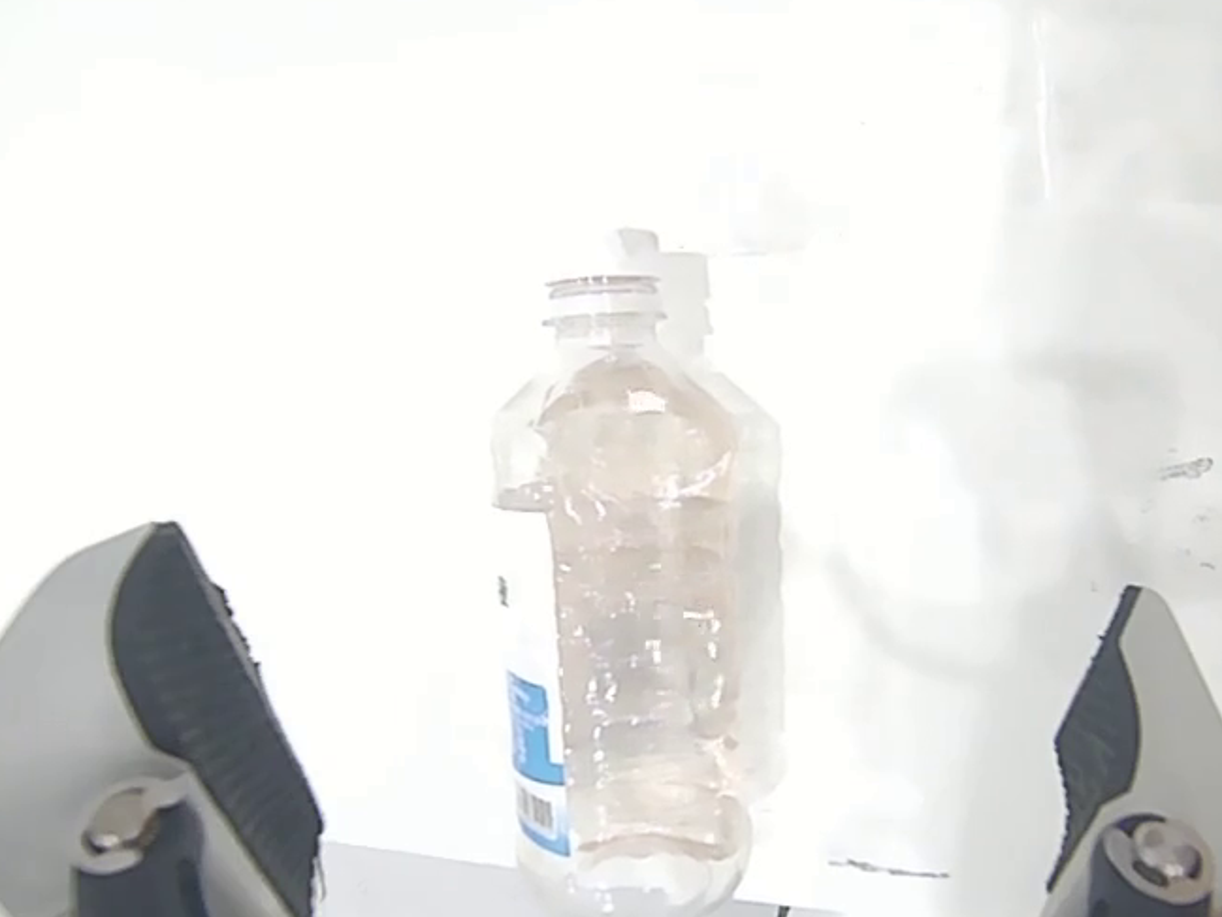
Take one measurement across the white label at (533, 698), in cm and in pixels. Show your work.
Real size ~ 9.0 cm
Endpoints: (520, 513), (545, 855)
Size in pixels = sqrt((545 - 520)**2 + (855 - 513)**2) = 343 px
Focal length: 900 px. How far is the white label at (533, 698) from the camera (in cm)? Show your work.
Distance = focal length * real size / size in pixels = 900 * 9.0 / 343 = 23.6 cm
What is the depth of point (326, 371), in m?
0.283
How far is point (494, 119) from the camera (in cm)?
25.4
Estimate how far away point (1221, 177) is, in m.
0.221
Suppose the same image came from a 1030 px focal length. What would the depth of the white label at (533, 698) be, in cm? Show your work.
Distance = focal length * real size / size in pixels = 1030 * 9.0 / 343 = 27.0 cm
